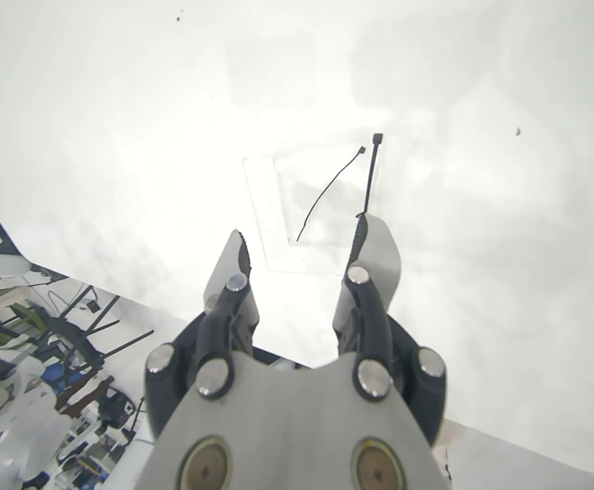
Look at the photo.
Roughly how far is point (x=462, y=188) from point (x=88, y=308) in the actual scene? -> 3.311 m
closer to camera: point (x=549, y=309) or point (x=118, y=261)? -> Point (x=549, y=309)
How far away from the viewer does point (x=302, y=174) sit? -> 0.176 m
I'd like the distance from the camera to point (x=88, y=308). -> 2.181 m
